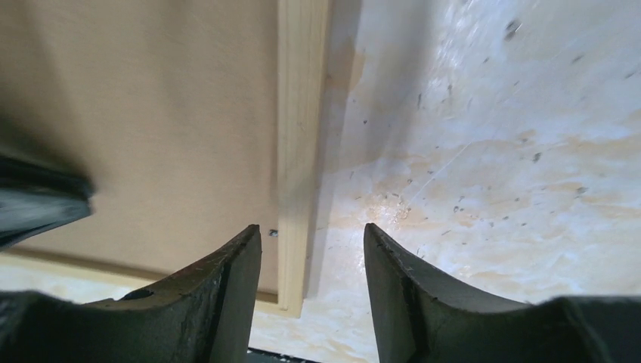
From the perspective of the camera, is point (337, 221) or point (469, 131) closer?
point (469, 131)

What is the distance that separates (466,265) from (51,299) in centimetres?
19.3

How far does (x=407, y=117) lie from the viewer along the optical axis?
0.132 metres

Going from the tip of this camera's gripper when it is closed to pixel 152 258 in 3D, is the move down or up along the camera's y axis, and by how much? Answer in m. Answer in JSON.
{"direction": "down", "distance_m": 0.030}

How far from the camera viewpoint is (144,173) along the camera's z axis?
17.0 cm

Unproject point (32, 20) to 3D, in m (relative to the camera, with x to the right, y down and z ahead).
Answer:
(-0.113, -0.064, 0.127)

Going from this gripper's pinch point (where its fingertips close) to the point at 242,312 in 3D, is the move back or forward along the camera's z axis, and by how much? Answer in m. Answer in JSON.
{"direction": "back", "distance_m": 0.042}

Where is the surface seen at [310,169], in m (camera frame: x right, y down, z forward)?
(-0.005, -0.006, 0.140)

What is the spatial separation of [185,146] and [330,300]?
0.476 feet

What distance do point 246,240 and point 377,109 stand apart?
0.072m

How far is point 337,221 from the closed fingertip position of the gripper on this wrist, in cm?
3.1

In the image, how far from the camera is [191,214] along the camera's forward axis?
0.602ft

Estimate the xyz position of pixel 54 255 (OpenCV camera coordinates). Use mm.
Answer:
(-193, 52, 234)

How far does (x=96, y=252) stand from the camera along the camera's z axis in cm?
22.4

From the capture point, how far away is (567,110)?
4.78 inches

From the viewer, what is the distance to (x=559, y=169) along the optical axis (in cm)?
13.8

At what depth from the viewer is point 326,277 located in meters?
0.214

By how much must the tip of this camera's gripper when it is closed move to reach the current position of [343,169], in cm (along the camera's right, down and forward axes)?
(1.5, -2.7, 0.5)

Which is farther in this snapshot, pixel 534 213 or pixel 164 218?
pixel 164 218

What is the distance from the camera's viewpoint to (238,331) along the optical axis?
0.103 meters

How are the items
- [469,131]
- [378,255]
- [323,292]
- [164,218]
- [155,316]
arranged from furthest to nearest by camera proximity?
[323,292] > [164,218] > [469,131] > [378,255] > [155,316]

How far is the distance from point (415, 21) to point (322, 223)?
10.9cm

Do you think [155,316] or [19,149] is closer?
[155,316]

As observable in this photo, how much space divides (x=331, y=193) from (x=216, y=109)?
0.220 feet

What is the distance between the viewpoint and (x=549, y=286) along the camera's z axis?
189 millimetres

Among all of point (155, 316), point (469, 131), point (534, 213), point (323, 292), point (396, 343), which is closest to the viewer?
point (155, 316)

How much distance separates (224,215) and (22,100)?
107 millimetres
